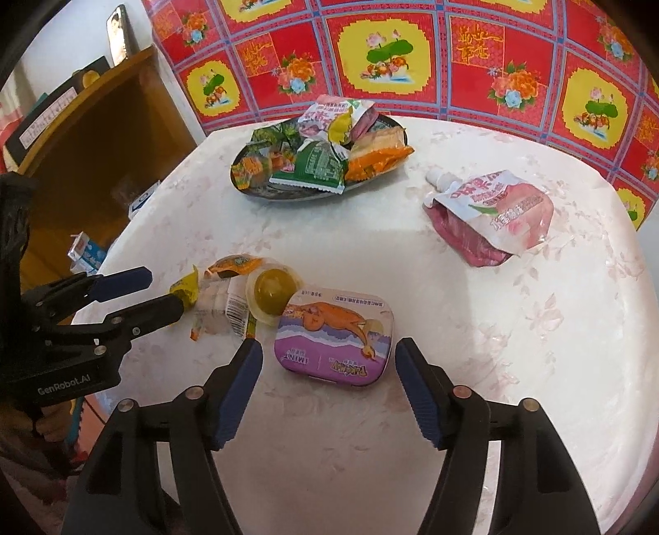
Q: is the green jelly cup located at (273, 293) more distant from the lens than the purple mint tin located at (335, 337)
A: Yes
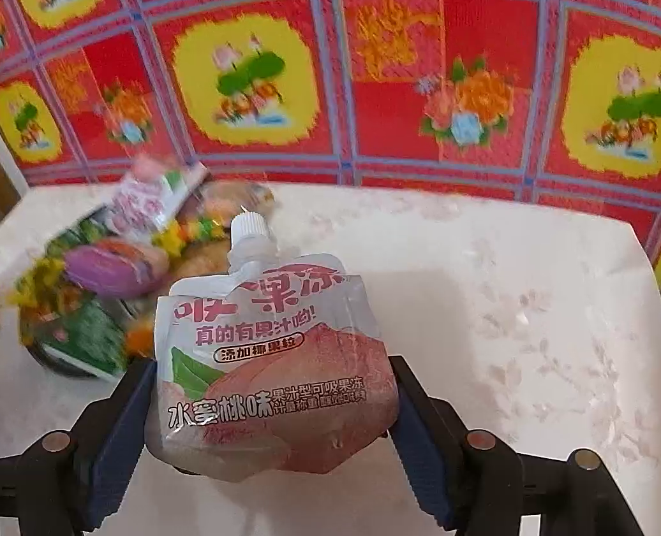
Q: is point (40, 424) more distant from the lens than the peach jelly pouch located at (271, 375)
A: Yes
